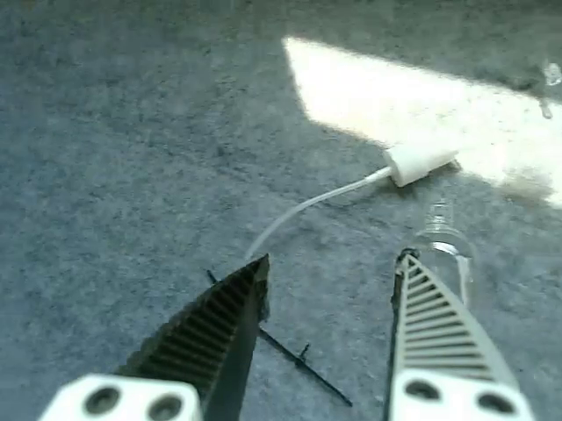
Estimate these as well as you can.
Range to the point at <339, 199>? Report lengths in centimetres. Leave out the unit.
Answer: 24.4
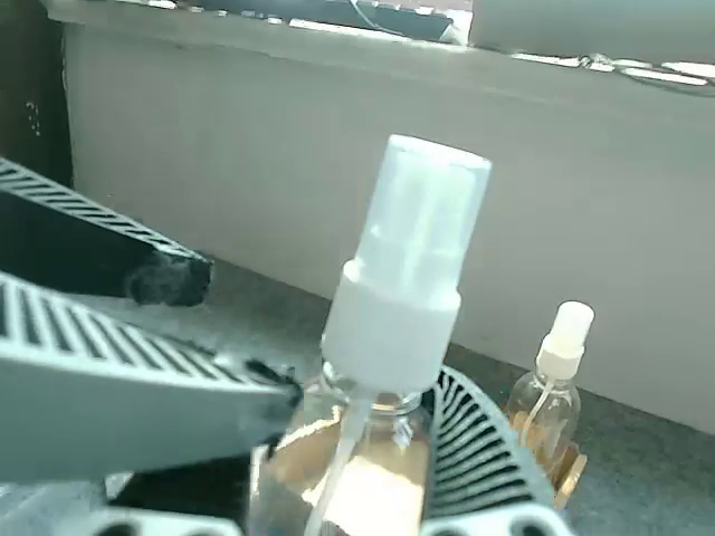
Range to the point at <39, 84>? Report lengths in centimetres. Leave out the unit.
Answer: 61.8
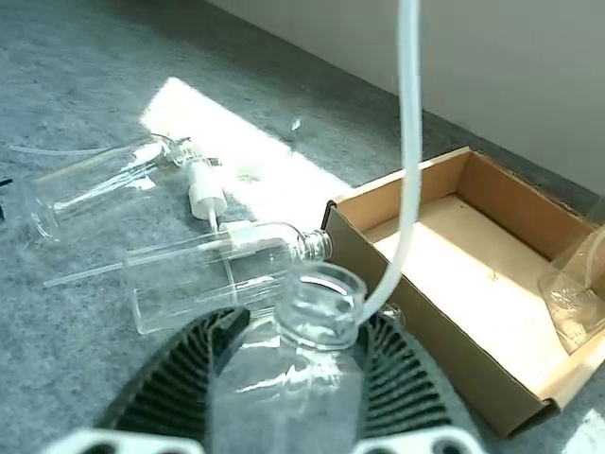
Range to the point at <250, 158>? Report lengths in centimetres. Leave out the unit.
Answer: 35.0
